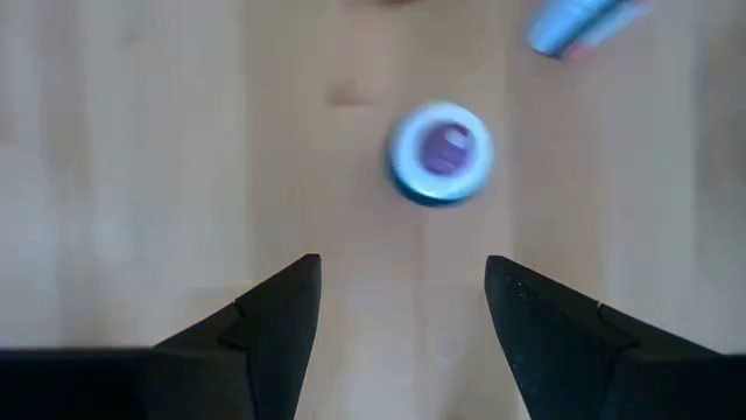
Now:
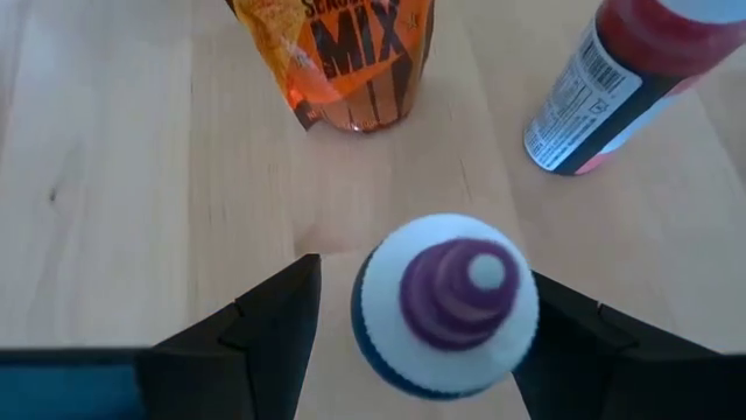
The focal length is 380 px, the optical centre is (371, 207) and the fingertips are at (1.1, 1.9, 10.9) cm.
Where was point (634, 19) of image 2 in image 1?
out of view
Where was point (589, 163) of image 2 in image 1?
[572, 49]
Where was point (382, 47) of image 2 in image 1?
out of view
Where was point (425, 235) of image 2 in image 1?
[429, 114]
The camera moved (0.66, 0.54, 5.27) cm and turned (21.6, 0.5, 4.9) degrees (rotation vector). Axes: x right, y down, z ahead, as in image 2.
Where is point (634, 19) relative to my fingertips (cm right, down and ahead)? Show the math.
In image 1: out of view, so can't triangulate
Depth ~ 9.4 cm
Right of the camera = (x - centre x) * depth / focal length = (634 - 371) * 9.4 / 380 = 6.5 cm
Down from the camera = (y - centre y) * depth / focal length = (19 - 207) * 9.4 / 380 = -4.7 cm
Offset = (right, down, depth) - fingertips = (6.5, -4.7, 9.4) - (1.1, 1.9, 10.9) = (5.4, -6.6, -1.5) cm
If I closed now, would that point be between the fingertips? no
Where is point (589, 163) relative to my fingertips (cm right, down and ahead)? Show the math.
In image 1: (572, 49)
Lens distortion: small
Corrected for the turn = (572, 49) rotated by (-21.6, -0.5, -4.9) degrees = (544, 186)
Shift in x = 544 - 589 = -45 px
Pixels from centre = 544 - 371 = 173 px
Depth = (focal length * move right - pixels from centre * move ahead) / shift = (380 * 0.66 - 173 * 5.27) / (-45) = (250.8 - 911.71) / (-45) = -660.91 / (-45) = 14.7 cm
Right of the camera = (x - centre x) * depth / focal length = (589 - 371) * 14.7 / 380 = 8.4 cm
Down from the camera = (y - centre y) * depth / focal length = (163 - 207) * 14.7 / 380 = -1.7 cm
Offset = (right, down, depth) - fingertips = (8.4, -1.7, 14.7) - (1.1, 1.9, 10.9) = (7.3, -3.6, 3.8) cm
If I closed now, would that point be between the fingertips? no
